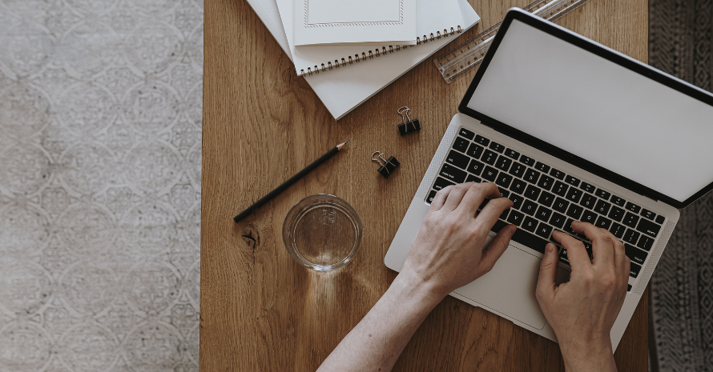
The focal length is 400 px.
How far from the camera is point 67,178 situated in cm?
139

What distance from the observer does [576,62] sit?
556 millimetres

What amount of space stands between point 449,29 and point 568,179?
35 centimetres

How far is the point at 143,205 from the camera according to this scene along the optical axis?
1.38m

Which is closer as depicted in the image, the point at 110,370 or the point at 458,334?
the point at 458,334

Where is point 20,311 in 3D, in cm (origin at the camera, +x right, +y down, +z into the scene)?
(-115, 43, 138)

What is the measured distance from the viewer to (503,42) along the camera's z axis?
571mm

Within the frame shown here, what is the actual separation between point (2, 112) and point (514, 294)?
1.73 m

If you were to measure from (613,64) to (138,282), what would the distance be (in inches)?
57.0

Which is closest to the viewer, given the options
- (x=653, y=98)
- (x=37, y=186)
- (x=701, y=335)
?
(x=653, y=98)

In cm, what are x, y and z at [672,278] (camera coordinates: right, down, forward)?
(94, 28, 120)

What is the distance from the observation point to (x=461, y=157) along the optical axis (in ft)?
2.38

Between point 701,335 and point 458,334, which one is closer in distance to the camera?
point 458,334

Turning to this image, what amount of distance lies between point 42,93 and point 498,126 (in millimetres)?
1538

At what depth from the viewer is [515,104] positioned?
67cm

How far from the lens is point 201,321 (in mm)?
749

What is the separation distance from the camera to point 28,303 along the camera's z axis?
54.4 inches

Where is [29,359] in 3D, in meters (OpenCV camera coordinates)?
(-1.12, 0.59, 1.38)

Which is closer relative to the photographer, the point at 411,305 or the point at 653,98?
the point at 653,98

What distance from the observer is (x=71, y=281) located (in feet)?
4.51

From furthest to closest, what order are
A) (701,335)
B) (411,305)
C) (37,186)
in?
(37,186), (701,335), (411,305)

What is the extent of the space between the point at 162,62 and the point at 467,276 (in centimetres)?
127

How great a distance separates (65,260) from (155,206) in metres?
0.36
